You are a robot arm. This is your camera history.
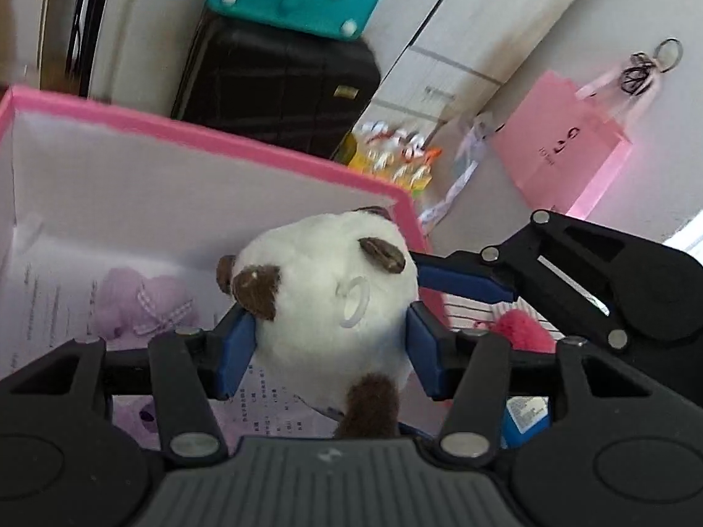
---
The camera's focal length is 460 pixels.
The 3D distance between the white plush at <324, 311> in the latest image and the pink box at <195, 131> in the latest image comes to 11 centimeters.
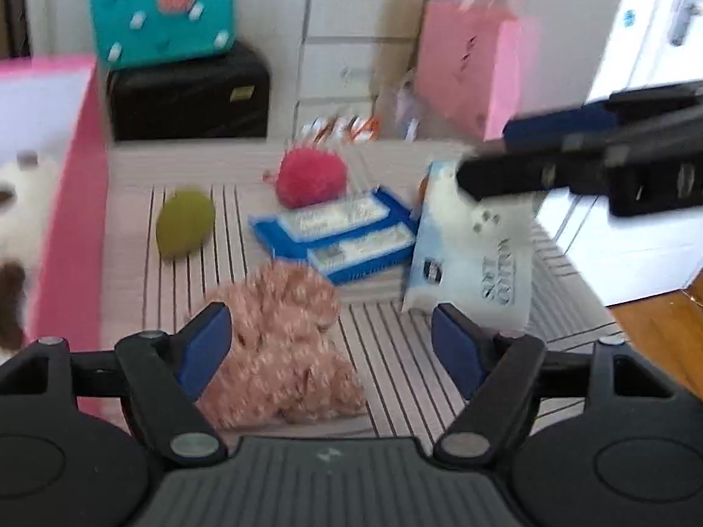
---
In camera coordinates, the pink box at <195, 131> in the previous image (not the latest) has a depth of 20 centimeters.
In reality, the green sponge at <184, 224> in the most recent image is 4 centimeters wide.
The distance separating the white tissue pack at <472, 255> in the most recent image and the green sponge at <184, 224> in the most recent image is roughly 21 centimeters.
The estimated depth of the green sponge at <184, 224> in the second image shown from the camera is 31 centimeters.
